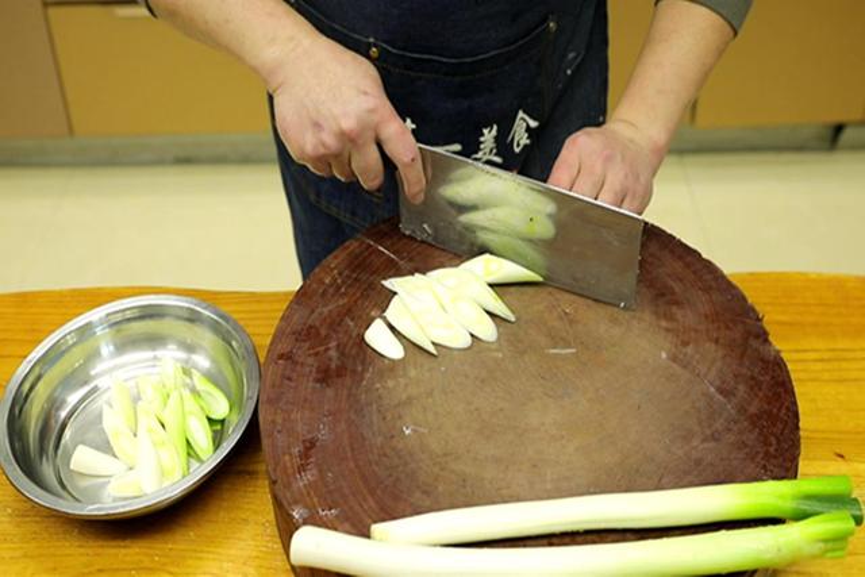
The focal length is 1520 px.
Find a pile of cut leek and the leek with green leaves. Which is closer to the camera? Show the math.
Pile of cut leek: at (446, 306), depth ≈ 123.4 cm
Leek with green leaves: at (626, 510), depth ≈ 106.7 cm
Compare the depths: 106.7 < 123.4
Closer to the camera: leek with green leaves
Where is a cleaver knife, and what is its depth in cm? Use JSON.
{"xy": [527, 226], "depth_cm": 125.2}
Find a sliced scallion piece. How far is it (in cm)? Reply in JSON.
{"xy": [499, 270], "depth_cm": 126.2}
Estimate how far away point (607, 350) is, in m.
1.199
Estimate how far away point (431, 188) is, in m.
1.273
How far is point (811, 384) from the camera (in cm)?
128.2
